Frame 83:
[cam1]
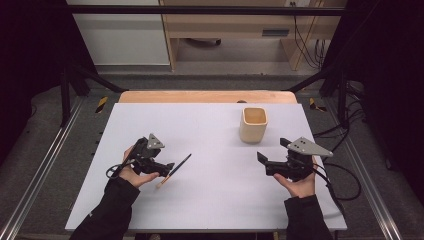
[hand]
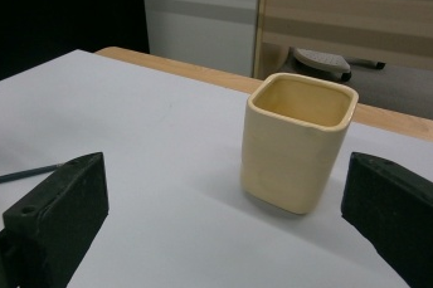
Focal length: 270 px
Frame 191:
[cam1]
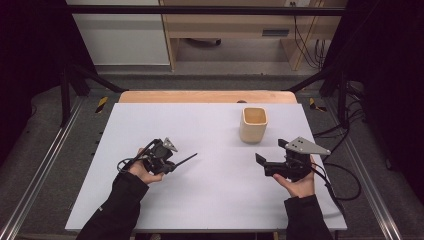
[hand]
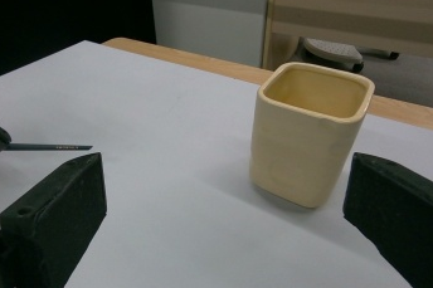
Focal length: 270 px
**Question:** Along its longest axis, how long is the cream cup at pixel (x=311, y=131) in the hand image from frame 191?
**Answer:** 130 millimeters.

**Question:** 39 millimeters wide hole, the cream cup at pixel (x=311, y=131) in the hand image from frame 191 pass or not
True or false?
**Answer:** False.

